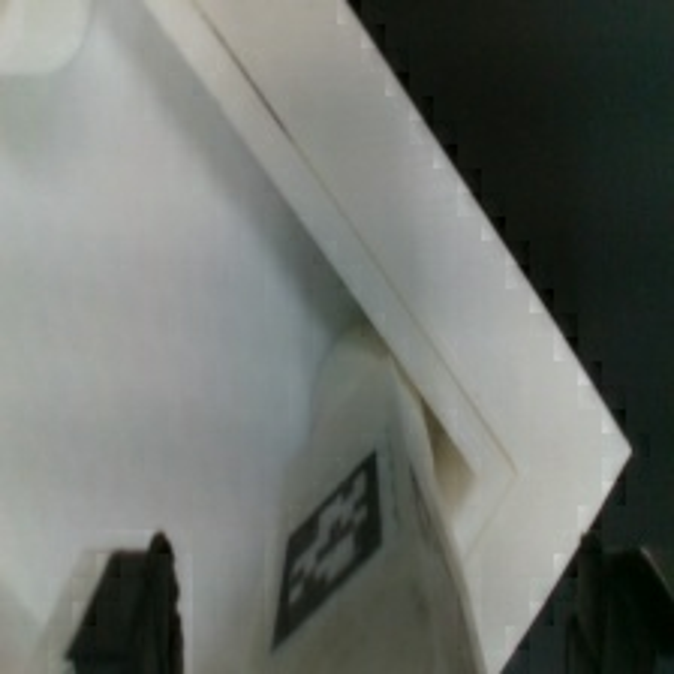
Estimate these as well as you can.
Question: what depth is the point at (485, 221) at
A) 0.075m
B) 0.108m
Answer: B

Question: between the leg @ (368, 528) and the point at (61, 290) which is further from camera
A) the leg @ (368, 528)
B) the point at (61, 290)
Answer: B

Question: How far is the point at (182, 142) from where the picture was taken?
A) 0.068m
B) 0.132m
Answer: B

